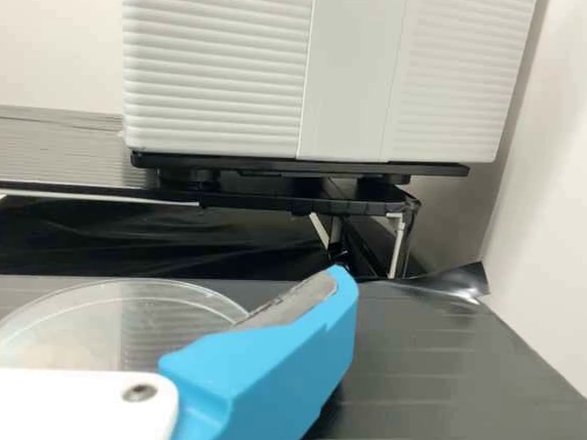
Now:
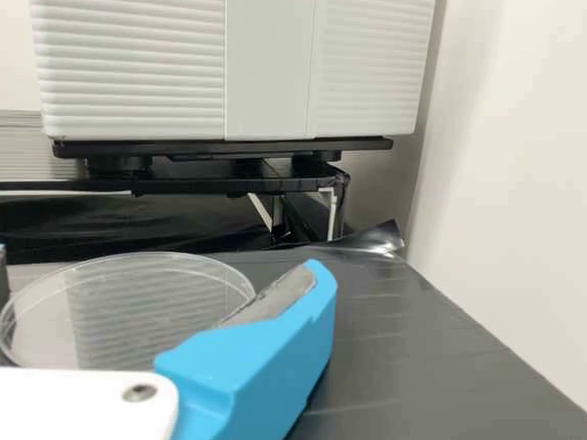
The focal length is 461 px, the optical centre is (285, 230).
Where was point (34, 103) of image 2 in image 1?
[112, 105]
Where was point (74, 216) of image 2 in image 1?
[138, 218]
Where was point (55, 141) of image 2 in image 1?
[134, 151]
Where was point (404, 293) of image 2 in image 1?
[495, 350]
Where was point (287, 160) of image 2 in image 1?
[353, 181]
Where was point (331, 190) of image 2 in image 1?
[400, 216]
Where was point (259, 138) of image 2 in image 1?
[330, 159]
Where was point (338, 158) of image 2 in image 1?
[406, 181]
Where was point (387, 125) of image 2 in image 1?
[466, 152]
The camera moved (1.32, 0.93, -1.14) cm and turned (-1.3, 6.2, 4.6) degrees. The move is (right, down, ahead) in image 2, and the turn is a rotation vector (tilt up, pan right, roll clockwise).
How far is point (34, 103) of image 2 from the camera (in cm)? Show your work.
In image 1: (112, 105)
Lens distortion: small
Without the rotation = (112, 105) rotated by (1.3, -6.2, -4.6) degrees = (40, 104)
Shift in x = 40 − 34 = 6 px, too small to triangulate
Estimated depth ≈ 107.9 cm
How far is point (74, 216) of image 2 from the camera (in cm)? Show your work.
In image 1: (138, 218)
Lens distortion: small
Without the rotation = (138, 218) rotated by (1.3, -6.2, -4.6) degrees = (80, 221)
Shift in x = 80 − 74 = 6 px, too small to triangulate
Estimated depth ≈ 87.5 cm
